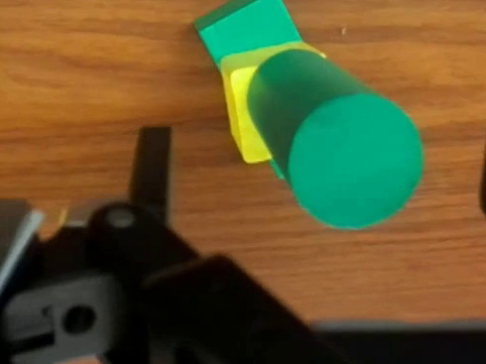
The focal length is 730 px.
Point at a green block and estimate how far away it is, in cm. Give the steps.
Location: (247, 26)
Edge pixels: (207, 49), (286, 9)
Size in the image = √((286 − 207)² + (49 − 9)²) = 89 px
Actual size ≈ 2.8 cm
Depth = focal length × actual size / size in the image = 730 × 2.8 / 89 = 23.0 cm
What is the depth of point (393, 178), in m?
0.147
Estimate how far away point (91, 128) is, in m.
0.267
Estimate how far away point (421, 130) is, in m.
0.276
